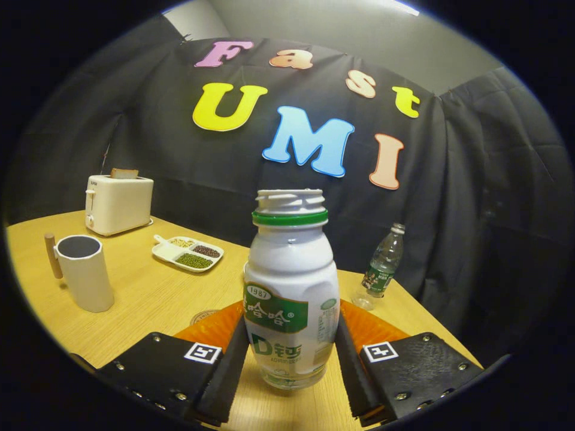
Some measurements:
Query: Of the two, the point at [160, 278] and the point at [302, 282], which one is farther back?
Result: point at [160, 278]
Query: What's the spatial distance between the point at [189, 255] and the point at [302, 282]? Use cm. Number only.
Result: 38.2
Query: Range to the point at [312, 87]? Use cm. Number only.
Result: 72.7
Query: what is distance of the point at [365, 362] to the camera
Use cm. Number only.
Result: 5.5
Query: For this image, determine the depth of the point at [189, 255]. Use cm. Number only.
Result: 38.6
